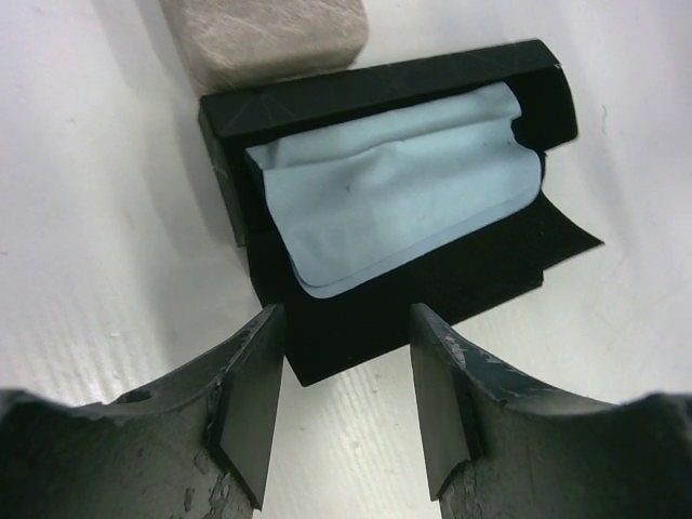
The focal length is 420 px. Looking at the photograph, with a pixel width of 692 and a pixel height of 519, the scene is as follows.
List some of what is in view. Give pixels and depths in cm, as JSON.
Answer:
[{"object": "black oblong case", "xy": [433, 276], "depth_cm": 18.7}, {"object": "crumpled light blue cloth", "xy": [389, 195], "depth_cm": 17.8}, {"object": "grey oblong case", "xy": [265, 32], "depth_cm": 13.8}]

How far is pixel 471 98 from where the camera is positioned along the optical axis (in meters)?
0.193

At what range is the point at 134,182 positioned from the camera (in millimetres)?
151

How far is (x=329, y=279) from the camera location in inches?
6.56

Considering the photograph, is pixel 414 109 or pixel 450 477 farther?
pixel 414 109

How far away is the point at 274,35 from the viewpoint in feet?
0.458

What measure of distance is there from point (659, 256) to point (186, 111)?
10.90 inches

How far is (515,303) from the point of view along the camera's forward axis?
0.697 ft

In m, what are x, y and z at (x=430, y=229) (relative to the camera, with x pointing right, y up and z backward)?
(0.035, 0.013, -0.188)

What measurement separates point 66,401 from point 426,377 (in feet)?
0.389

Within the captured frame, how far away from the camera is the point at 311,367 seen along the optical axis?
0.168 meters

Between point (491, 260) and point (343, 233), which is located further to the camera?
point (491, 260)

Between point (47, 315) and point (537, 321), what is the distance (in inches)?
8.38

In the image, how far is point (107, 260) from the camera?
146mm

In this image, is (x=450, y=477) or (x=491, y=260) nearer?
(x=450, y=477)

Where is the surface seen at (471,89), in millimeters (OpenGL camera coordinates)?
(52, 74, -184)

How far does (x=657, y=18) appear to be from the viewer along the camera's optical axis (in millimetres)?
274

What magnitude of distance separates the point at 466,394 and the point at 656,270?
24.5cm
